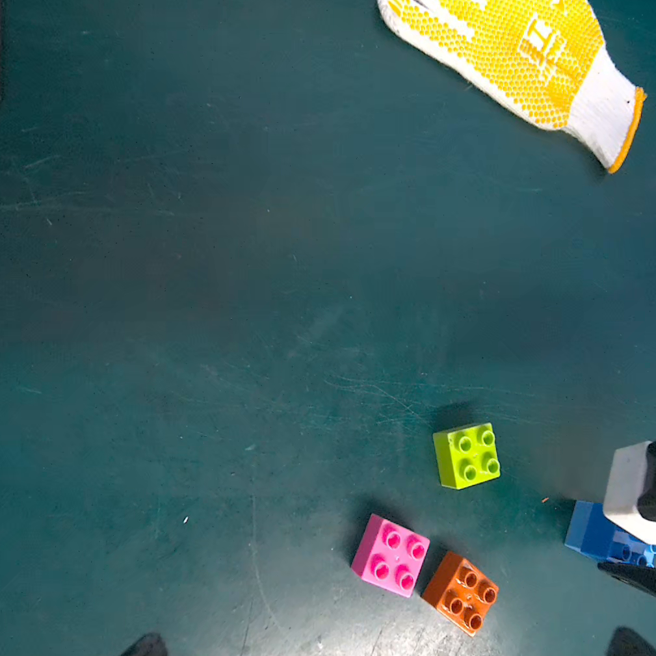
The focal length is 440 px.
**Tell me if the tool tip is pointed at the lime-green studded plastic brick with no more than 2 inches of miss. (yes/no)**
No

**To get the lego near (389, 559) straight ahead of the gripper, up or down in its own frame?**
down

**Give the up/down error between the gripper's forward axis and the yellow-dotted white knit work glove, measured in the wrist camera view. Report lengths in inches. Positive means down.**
-5.9

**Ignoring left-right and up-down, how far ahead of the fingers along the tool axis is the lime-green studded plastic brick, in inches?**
5.8

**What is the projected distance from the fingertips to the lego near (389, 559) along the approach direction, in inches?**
4.1

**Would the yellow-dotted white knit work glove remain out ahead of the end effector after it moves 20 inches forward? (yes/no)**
No

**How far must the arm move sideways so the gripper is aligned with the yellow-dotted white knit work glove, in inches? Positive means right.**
3.1

